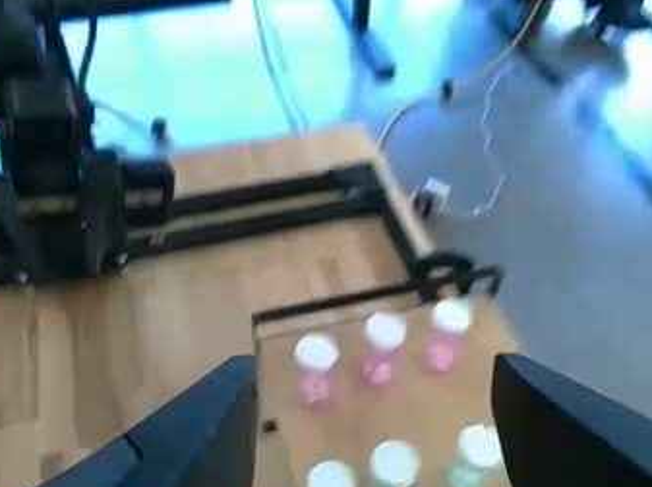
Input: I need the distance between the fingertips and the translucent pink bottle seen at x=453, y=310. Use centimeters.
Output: 34 cm.
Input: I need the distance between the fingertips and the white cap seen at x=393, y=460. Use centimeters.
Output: 27 cm.
